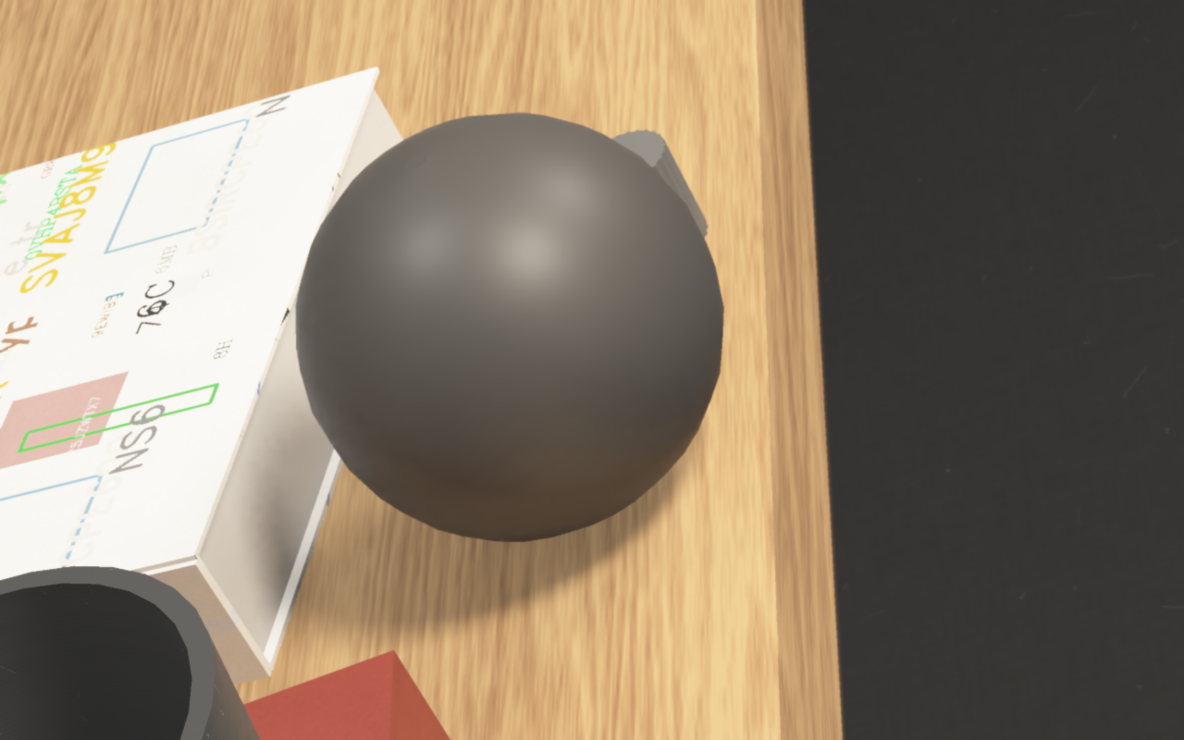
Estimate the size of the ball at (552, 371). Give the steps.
Physical size ≈ 6.6 cm
Endpoints: (357, 175), (660, 479)
Apparent size = √((660 − 357)² + (479 − 175)²) = 429 px
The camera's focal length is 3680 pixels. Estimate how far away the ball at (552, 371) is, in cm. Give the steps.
Distance from the camera = focal length × physical size / apparent size = 3680 × 6.6 / 429 = 56.6 cm
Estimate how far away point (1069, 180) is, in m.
2.228
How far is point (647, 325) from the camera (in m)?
0.547
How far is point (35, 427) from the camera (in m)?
0.627
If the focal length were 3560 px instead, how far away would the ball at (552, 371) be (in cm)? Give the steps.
Distance from the camera = focal length × physical size / apparent size = 3560 × 6.6 / 429 = 54.8 cm
